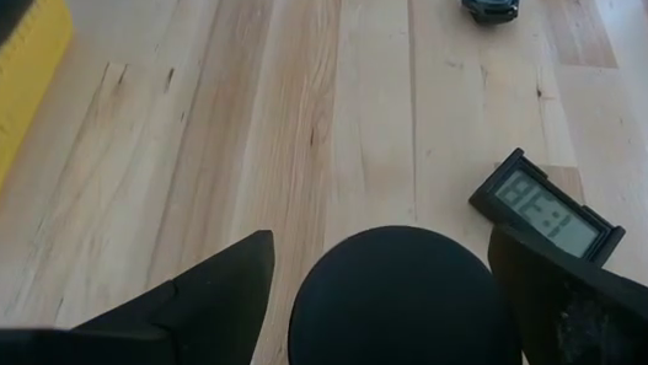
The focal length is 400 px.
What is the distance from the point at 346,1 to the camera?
257 millimetres

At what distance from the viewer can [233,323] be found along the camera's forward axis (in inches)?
3.13

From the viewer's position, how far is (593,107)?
22.2 centimetres

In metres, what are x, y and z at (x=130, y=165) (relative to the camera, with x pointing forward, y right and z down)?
(0.206, -0.097, -0.009)

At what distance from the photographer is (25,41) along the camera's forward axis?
0.20m

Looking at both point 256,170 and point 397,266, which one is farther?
point 256,170

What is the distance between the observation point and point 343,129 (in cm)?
21.5

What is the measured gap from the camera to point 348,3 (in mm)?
257

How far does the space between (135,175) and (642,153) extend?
10.68 inches

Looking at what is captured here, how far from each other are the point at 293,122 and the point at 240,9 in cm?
9.3

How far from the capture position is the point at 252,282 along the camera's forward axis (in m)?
0.09

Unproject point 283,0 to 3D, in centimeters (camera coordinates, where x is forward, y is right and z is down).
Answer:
(25.7, -2.6, -11.8)

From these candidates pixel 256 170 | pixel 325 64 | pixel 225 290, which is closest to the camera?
pixel 225 290

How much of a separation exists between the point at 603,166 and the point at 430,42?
12.2 cm

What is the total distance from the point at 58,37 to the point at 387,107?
0.19m

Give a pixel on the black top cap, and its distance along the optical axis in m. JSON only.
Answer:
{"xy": [403, 311], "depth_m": 0.081}

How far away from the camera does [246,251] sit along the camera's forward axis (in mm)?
90

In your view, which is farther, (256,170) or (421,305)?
(256,170)
